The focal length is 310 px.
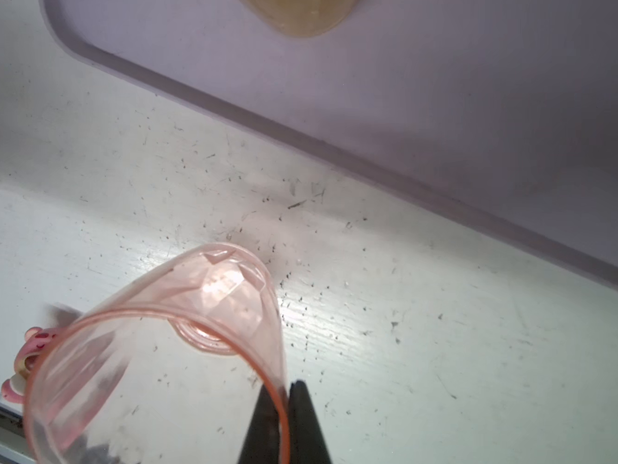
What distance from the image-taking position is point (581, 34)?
150 millimetres

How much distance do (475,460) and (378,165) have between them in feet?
0.576

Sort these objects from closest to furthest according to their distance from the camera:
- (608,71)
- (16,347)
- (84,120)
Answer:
(608,71) → (84,120) → (16,347)

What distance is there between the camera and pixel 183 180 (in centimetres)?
18.0

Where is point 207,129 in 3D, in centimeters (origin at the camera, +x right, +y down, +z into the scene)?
(-5.9, -5.5, 17.3)

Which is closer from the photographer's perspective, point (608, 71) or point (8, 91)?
point (608, 71)

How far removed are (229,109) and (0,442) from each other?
12.04 inches

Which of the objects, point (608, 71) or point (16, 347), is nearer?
point (608, 71)

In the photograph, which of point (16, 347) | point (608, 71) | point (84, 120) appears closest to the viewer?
point (608, 71)

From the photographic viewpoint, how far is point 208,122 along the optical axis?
0.172 meters

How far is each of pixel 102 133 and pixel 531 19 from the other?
23.4 centimetres

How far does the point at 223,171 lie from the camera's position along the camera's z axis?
6.98 inches

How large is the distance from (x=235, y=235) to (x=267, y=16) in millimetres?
113

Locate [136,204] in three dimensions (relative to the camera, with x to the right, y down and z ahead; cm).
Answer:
(-10.7, -1.6, 18.5)

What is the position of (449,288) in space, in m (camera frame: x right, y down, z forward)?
(0.077, 0.029, 0.182)

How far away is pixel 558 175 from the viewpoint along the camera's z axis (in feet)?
0.535

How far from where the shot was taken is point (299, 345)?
19.6cm

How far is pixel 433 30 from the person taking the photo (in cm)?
15.3

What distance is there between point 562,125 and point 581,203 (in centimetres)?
3.8

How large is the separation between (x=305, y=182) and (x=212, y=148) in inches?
2.23

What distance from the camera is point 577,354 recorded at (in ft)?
0.602

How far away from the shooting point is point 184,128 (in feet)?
0.571
